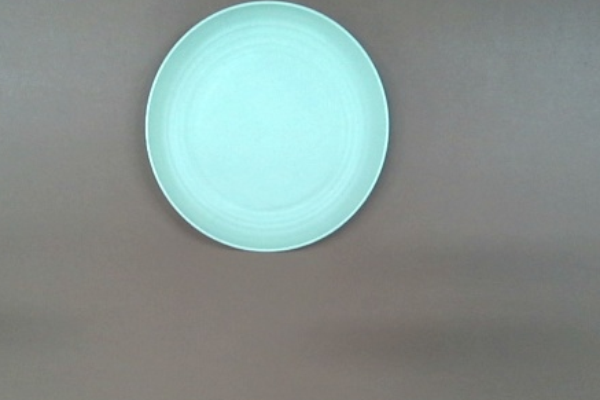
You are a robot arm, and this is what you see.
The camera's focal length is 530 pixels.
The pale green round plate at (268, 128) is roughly 22.3 centimetres across.
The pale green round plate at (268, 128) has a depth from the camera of 50.9 centimetres.
